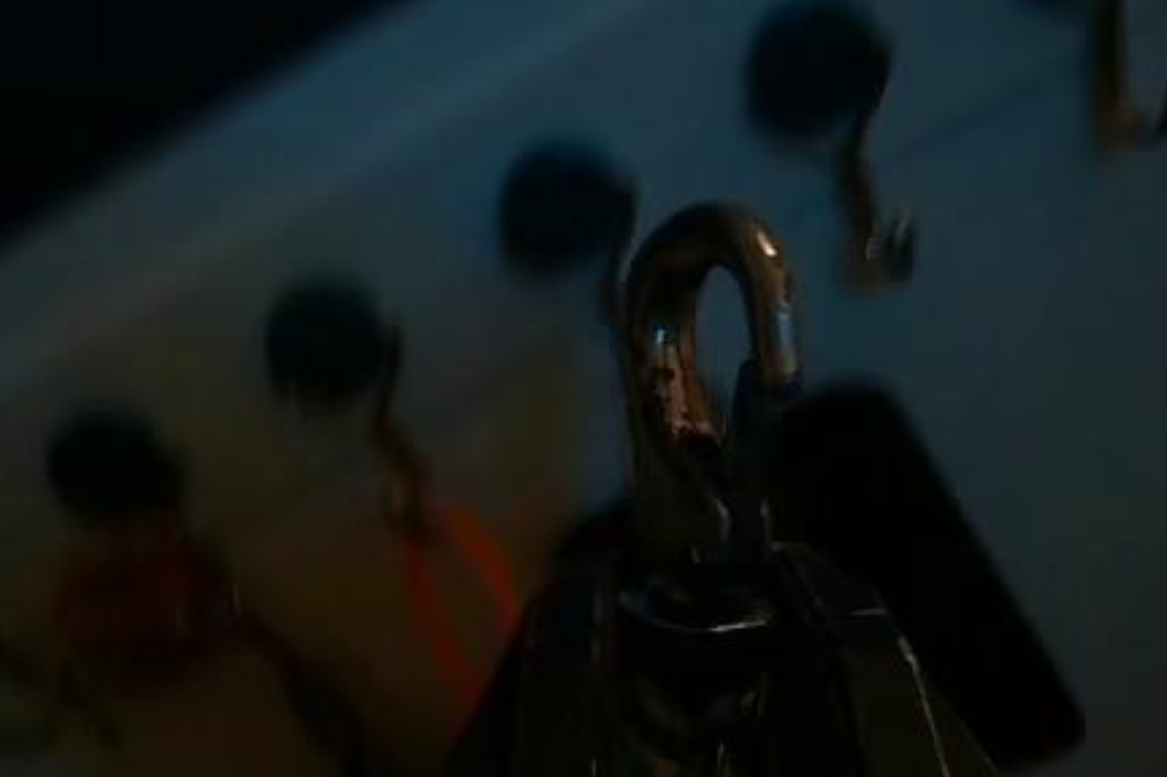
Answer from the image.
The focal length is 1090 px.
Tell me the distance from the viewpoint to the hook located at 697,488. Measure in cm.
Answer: Approximately 10 centimeters.
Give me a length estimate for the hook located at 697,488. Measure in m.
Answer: Approximately 0.03 meters.
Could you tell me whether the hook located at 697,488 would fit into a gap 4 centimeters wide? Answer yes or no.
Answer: Yes.
